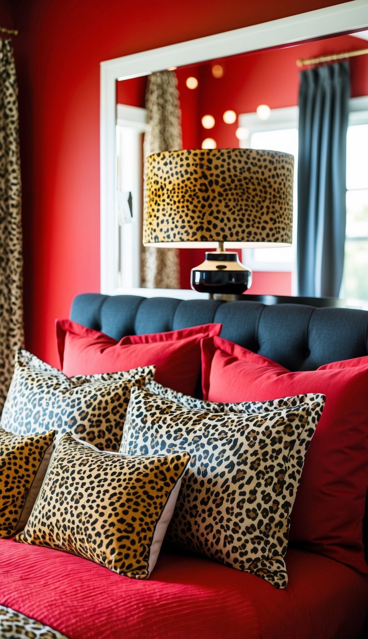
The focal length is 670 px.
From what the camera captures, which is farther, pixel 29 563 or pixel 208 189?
pixel 208 189

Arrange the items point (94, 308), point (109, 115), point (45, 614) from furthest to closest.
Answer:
point (109, 115) > point (94, 308) > point (45, 614)

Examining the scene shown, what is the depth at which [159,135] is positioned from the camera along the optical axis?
9.43 ft

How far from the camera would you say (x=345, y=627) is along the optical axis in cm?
153

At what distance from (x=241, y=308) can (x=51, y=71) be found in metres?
2.03

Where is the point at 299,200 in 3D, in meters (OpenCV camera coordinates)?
(0.41, -0.43, 2.41)

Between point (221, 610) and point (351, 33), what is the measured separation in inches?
74.8

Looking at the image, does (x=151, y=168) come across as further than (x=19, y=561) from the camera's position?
Yes

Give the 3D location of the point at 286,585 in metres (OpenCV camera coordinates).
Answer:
(0.22, 0.57, 1.44)

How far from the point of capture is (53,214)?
3561mm

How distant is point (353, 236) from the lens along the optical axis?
228cm

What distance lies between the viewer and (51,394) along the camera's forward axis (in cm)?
190

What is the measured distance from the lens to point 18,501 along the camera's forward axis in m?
1.69

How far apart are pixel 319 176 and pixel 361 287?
1.40ft

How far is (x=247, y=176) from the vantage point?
208cm

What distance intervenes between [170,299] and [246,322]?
0.40 metres

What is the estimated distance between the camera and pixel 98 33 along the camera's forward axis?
127 inches

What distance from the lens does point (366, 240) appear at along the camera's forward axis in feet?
7.37

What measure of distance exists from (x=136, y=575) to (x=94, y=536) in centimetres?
12

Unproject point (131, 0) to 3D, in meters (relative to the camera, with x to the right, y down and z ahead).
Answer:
(-0.24, -1.45, 3.06)

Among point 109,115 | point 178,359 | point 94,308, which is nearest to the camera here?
point 178,359

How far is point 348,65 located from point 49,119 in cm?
179

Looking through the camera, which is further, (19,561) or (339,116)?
(339,116)
